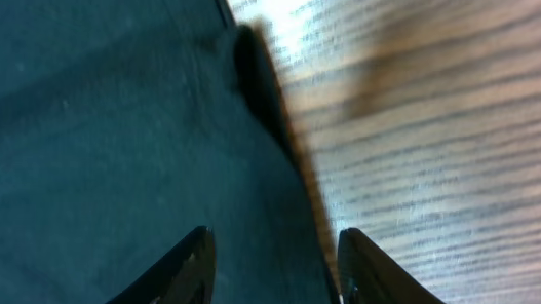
Tell me how far the end effector's fingertips are from the black fabric @ (115, 149).
A. 9.6 cm
B. 18.9 cm
A
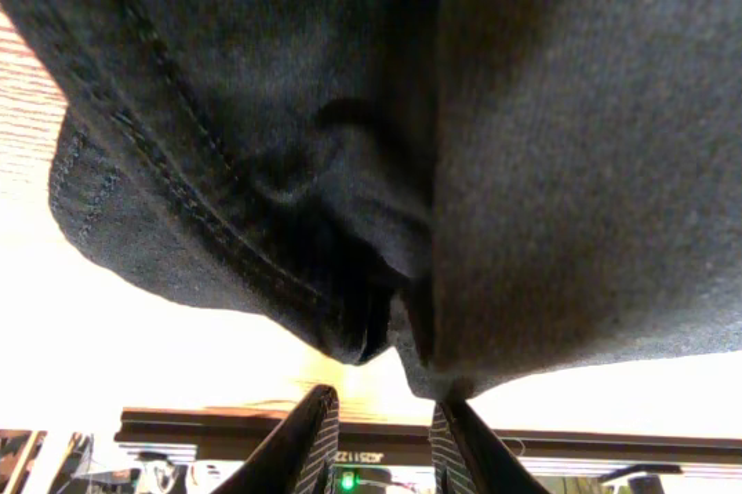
Tell me how far the end effector's fingertips are from the black fabric @ (517, 177).
A. 11.0 cm
B. 1.3 cm
C. 2.7 cm
D. 5.5 cm
D
